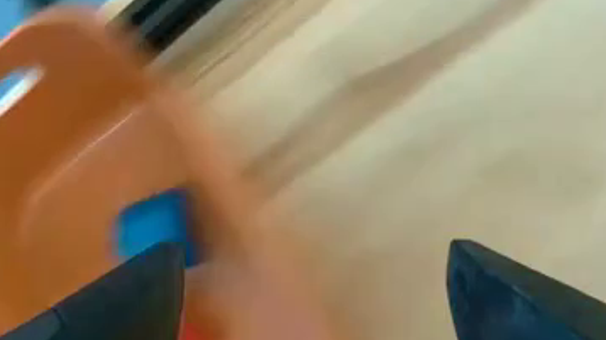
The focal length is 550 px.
the blue block at 153,222 approach-axis distance ahead of gripper: 5.0in
the blue block at 153,222 L/R of the gripper: Left
